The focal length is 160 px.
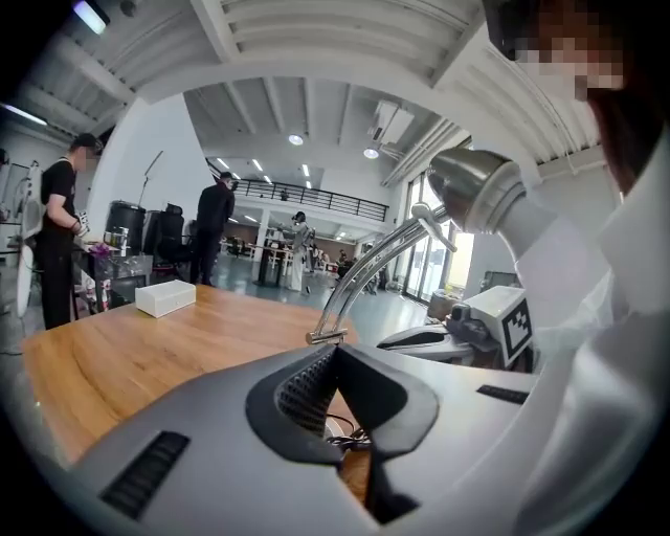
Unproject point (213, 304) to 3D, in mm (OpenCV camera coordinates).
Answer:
(-624, 197, 685)

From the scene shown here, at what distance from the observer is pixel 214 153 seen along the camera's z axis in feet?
17.608

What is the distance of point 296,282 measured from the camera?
3.178 meters

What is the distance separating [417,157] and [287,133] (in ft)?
17.400

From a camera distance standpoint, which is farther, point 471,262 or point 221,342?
point 471,262

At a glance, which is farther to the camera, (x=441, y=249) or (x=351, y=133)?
(x=351, y=133)

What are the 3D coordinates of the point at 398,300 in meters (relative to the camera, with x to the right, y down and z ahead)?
(1.749, 0.971, 4.132)

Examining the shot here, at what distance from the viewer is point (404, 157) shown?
4.709 m

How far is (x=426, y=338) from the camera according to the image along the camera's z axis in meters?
0.196

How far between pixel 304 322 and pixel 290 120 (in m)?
7.325

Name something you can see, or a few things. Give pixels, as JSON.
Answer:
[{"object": "white box", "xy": [166, 296]}]

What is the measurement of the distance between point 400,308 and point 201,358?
12.165ft

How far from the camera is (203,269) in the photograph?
1.891 meters

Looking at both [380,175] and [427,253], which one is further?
[380,175]

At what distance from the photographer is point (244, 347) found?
1.490ft

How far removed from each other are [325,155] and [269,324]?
23.630ft

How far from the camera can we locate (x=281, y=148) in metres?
5.666

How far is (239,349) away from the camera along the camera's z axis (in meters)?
0.434
